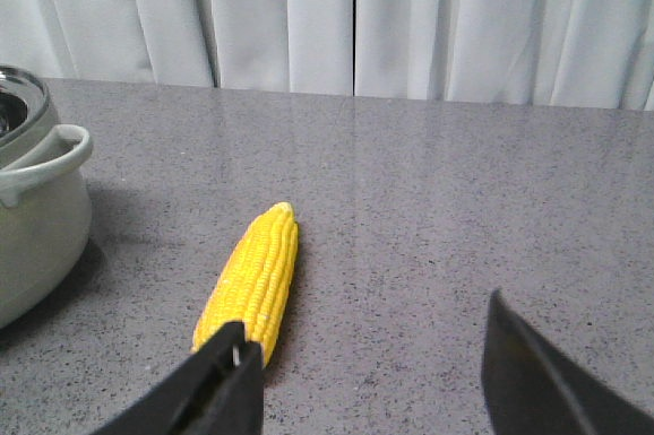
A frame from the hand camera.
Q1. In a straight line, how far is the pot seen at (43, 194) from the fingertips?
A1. 33.7 cm

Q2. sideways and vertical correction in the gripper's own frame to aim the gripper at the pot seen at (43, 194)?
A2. 21.5 cm left and 5.5 cm down

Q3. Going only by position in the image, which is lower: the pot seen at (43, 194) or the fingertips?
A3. the fingertips

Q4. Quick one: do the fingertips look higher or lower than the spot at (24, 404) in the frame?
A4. higher

